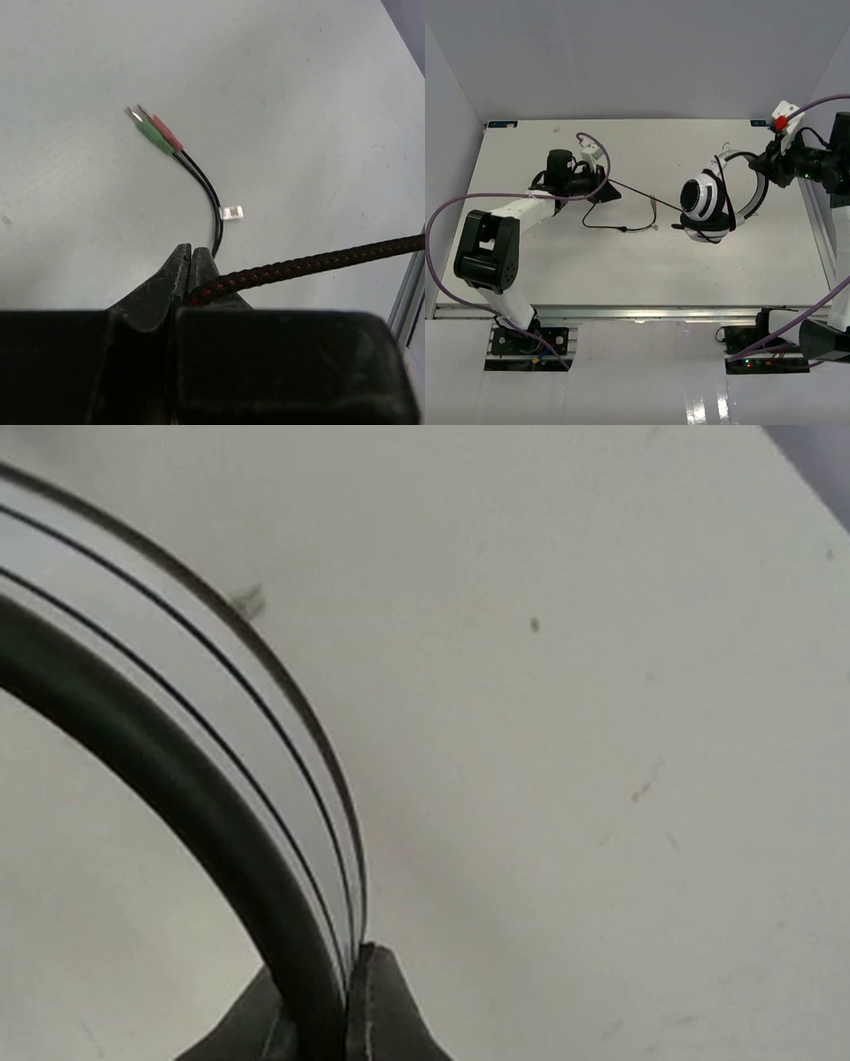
the spot at 118,922 depth value = 48.5 cm
Distance (the spot at 287,450, the spot at 105,781) = 22.2 cm
the spot at 425,589 depth value = 58.8 cm
estimated 3D distance, the spot at 469,870 to the spot at 144,885 = 16.7 cm
